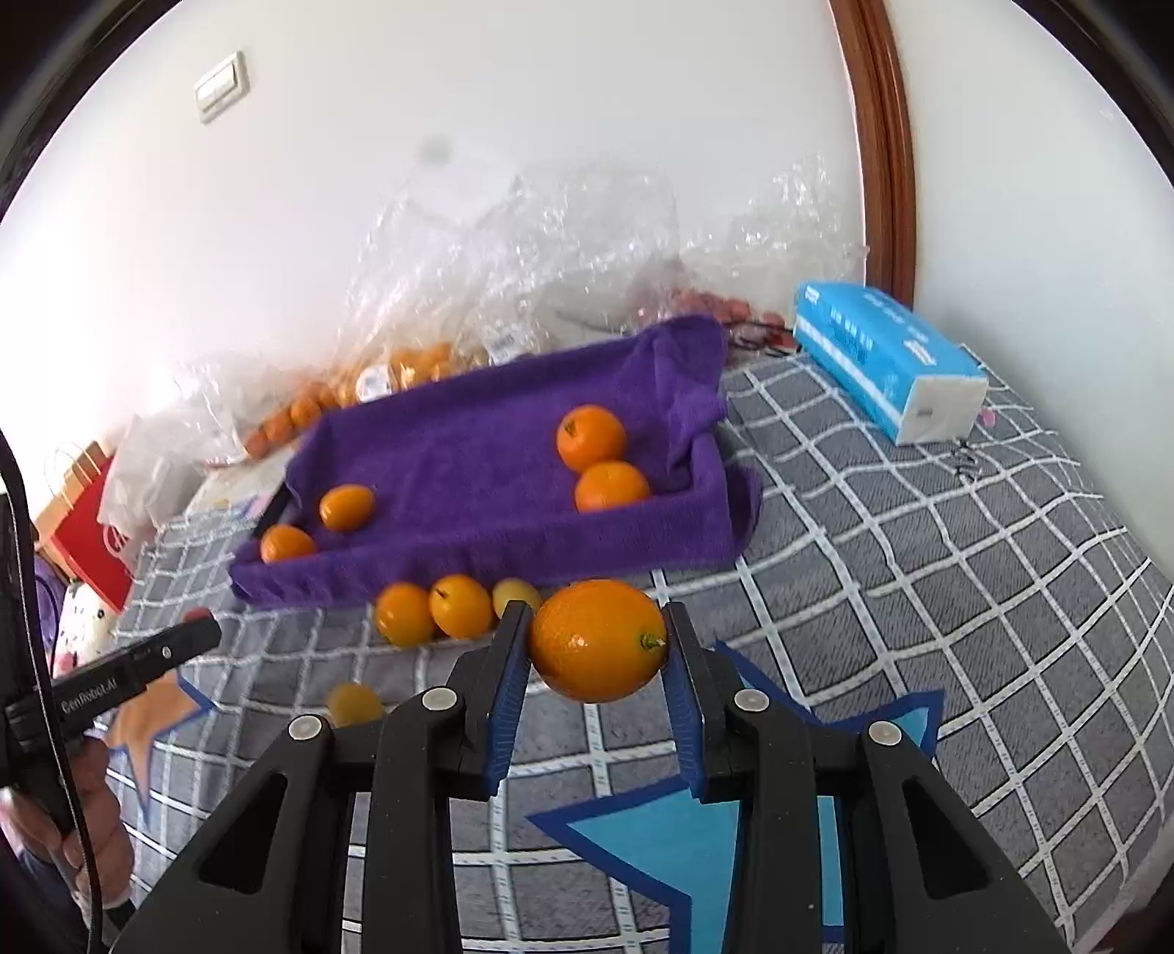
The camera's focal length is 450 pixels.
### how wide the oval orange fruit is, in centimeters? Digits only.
3.2

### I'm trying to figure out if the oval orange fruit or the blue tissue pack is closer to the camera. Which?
oval orange fruit

